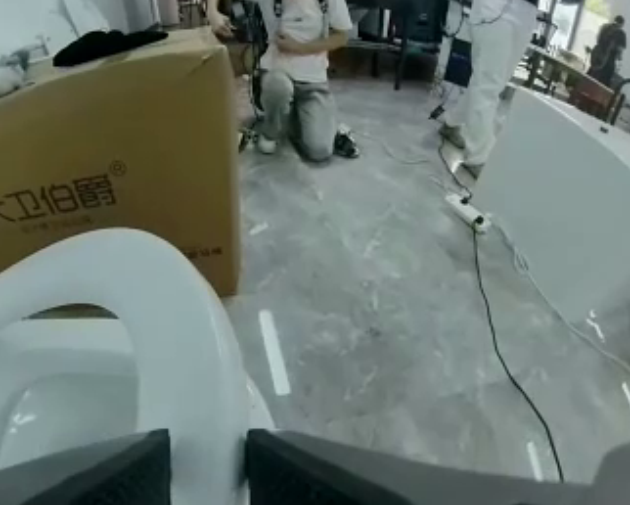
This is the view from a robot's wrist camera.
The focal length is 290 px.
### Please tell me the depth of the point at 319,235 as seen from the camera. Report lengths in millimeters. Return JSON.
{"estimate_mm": 1182}

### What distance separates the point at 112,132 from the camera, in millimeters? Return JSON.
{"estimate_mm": 442}

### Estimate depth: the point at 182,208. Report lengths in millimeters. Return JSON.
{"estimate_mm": 618}

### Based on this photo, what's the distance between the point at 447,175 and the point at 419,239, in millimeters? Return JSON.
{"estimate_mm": 695}

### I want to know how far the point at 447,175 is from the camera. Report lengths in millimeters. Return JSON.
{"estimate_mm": 1743}

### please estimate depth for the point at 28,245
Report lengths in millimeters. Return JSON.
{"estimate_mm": 508}

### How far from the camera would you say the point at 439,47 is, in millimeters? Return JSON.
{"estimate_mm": 3680}

